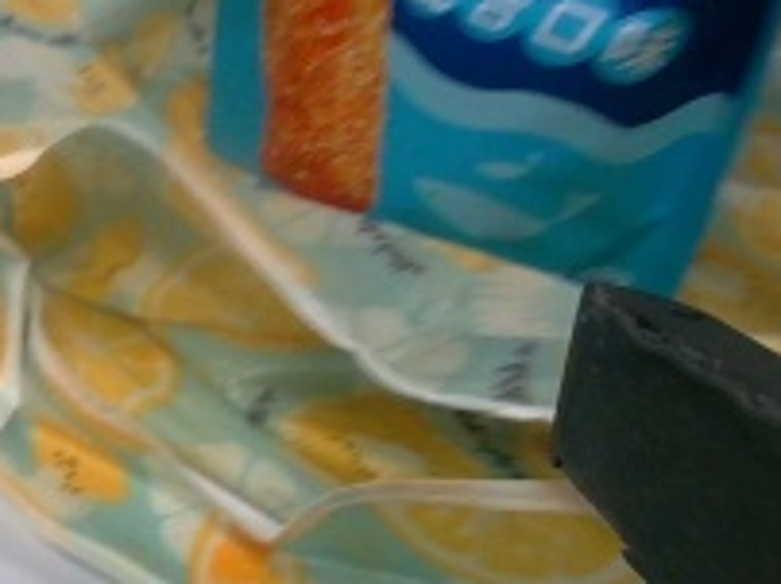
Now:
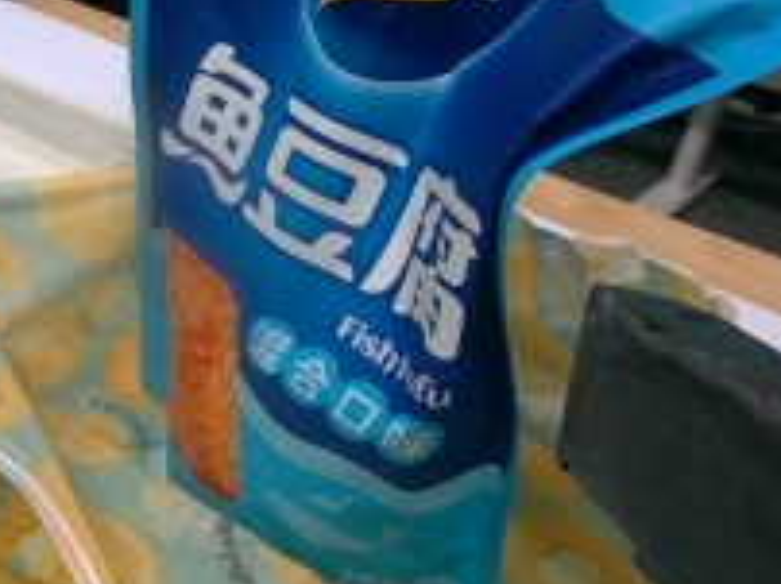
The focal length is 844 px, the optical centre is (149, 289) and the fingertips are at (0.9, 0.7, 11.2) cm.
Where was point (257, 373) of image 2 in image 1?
[420, 21]
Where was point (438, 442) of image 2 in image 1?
[682, 43]
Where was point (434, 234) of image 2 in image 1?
out of view
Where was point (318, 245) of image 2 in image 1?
out of view
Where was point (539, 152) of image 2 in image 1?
out of view
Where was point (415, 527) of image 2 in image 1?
[611, 187]
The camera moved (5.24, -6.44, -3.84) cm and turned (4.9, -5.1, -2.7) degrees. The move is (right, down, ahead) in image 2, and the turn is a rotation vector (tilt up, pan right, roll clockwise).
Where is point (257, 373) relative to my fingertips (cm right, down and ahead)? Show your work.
In image 1: (420, 21)
Lens distortion: small
Corrected for the turn = (420, 21) rotated by (-4.9, 5.1, 2.7) degrees = (509, 106)
Shift in y = 106 − 373 = -267 px
Pixels from centre = 106 − 289 = -183 px
Depth = (focal length × move down − pixels from centre × move ahead) / shift = (844 × (-6.44) − (-183) × (-3.84)) / (-267) = (-5435.36 − 702.72) / (-267) = -6138.08 / (-267) = 23.0 cm
Right of the camera = (x − centre x) × depth / focal length = (257 − 149) × 23.0 / 844 = 2.9 cm
Down from the camera = (y − centre y) × depth / focal length = (373 − 289) × 23.0 / 844 = 2.3 cm
Offset = (right, down, depth) − fingertips = (2.9, 2.3, 23.0) − (0.9, 0.7, 11.2) = (2.0, 1.6, 11.8) cm
Would the fingertips close on that exact spot? no
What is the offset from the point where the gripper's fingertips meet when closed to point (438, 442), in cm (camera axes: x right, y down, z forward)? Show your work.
In image 1: (682, 43)
Lens distortion: small
Corrected for the turn = (682, 43) rotated by (-4.9, 5.1, 2.7) degrees = (791, 135)
Shift in x = 791 − 438 = 353 px
Pixels from centre = 791 − 149 = 642 px
Depth = (focal length × move right − pixels from centre × move ahead) / shift = (844 × 5.24 − 642 × (-3.84)) / 353 = (4422.56 − (-2465.28)) / 353 = 6887.84 / 353 = 19.5 cm
Right of the camera = (x − centre x) × depth / focal length = (438 − 149) × 19.5 / 844 = 6.7 cm
Down from the camera = (y − centre y) × depth / focal length = (442 − 289) × 19.5 / 844 = 3.5 cm
Offset = (right, down, depth) − fingertips = (6.7, 3.5, 19.5) − (0.9, 0.7, 11.2) = (5.8, 2.8, 8.3) cm
Would the fingertips close on that exact spot? no
